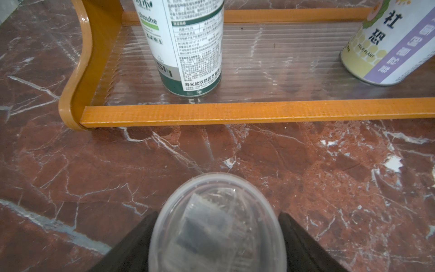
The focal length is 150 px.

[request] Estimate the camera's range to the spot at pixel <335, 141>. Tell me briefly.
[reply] Depth: 17.0 cm.
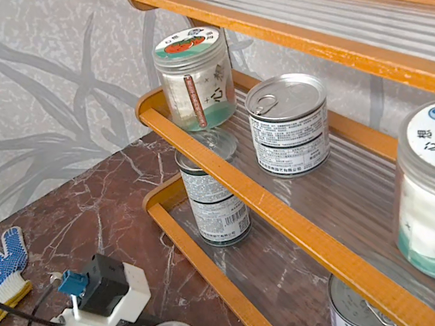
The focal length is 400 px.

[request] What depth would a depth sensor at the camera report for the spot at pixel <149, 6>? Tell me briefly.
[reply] That's 47.8 cm.
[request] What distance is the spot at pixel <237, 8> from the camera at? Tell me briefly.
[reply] The spot at pixel <237, 8> sits about 35.5 cm away.
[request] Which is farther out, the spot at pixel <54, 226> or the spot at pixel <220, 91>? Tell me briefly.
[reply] The more distant is the spot at pixel <54, 226>.
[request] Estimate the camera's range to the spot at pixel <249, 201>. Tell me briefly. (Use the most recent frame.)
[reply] 36.9 cm.
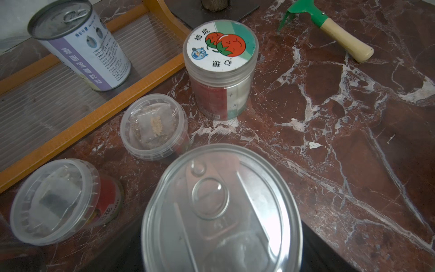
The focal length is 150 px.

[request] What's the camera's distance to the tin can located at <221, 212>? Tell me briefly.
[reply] Its depth is about 7.7 cm.
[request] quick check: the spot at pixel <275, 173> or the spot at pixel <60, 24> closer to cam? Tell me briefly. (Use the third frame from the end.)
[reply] It looks like the spot at pixel <275, 173> is nearer.
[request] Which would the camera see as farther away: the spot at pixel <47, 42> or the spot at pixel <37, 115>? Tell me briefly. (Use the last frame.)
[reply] My answer is the spot at pixel <37, 115>.
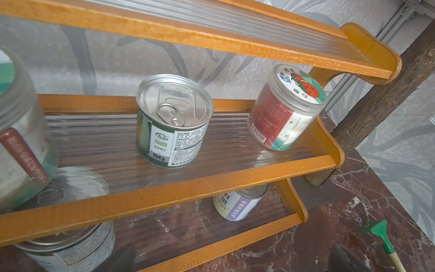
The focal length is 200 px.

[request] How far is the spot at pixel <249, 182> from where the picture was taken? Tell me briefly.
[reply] I'd estimate 23.8 cm.
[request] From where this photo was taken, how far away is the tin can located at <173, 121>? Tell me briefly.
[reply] The depth is 18.6 cm.
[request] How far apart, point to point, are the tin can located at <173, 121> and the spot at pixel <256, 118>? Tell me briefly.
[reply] Around 14.5 cm.
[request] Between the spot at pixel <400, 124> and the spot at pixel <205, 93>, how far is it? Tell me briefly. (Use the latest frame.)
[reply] They're about 71.7 cm apart.
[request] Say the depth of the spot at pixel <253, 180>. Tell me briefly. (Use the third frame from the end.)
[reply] Estimated at 38.5 cm.
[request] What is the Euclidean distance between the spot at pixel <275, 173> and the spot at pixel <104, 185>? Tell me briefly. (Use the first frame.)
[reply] Estimated: 16.9 cm.
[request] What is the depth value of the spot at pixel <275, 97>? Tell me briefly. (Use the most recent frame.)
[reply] It's 25.3 cm away.
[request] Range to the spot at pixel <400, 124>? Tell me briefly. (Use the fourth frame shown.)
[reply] The depth is 60.9 cm.
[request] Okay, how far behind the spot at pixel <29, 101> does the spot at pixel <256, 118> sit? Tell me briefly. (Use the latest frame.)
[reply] Depth difference is 15.4 cm.
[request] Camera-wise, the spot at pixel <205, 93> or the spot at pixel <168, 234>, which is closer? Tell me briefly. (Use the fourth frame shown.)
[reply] Closer: the spot at pixel <205, 93>
